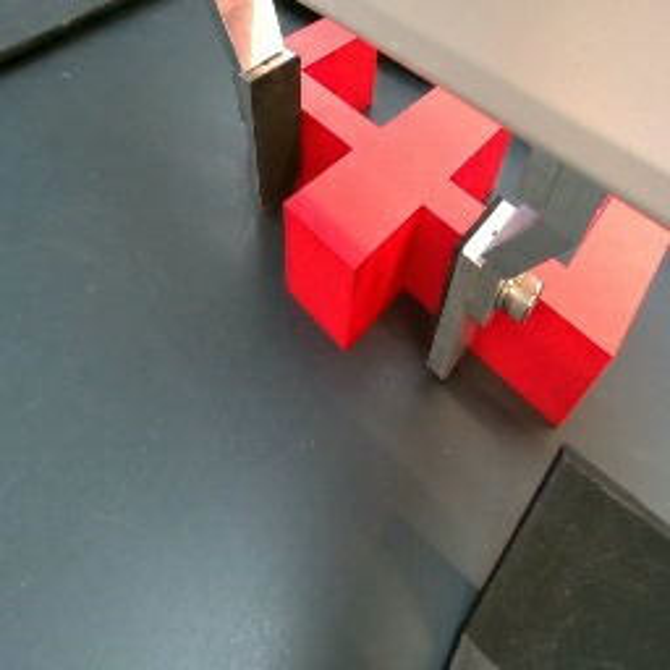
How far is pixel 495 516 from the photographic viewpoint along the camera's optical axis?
0.381 feet

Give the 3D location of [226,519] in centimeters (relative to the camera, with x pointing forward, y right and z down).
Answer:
(11.2, -2.8, 3.7)

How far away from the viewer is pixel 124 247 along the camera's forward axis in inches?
6.16

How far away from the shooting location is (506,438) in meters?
0.128

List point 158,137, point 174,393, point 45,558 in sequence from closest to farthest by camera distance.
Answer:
1. point 45,558
2. point 174,393
3. point 158,137

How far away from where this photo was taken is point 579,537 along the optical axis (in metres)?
0.083

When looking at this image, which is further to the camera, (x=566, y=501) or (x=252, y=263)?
(x=252, y=263)

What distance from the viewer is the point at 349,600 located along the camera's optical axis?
10.4 cm

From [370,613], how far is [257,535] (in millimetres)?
33

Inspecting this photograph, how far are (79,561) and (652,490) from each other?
0.163 metres

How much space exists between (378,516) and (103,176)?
155 mm

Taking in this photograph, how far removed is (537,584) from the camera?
87mm

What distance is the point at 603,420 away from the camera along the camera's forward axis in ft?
0.436

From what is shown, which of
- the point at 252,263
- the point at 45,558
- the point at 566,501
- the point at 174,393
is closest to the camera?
the point at 566,501

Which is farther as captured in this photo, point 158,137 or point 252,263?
point 158,137

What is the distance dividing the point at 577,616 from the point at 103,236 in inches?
6.84

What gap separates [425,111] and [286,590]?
148 millimetres

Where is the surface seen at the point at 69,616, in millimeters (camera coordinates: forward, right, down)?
(99, -63, 51)

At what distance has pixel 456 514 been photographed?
11.6 centimetres

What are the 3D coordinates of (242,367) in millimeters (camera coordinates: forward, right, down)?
(134, -28, 7)

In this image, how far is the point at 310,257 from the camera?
12.9 centimetres

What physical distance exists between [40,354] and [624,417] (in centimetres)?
19.2
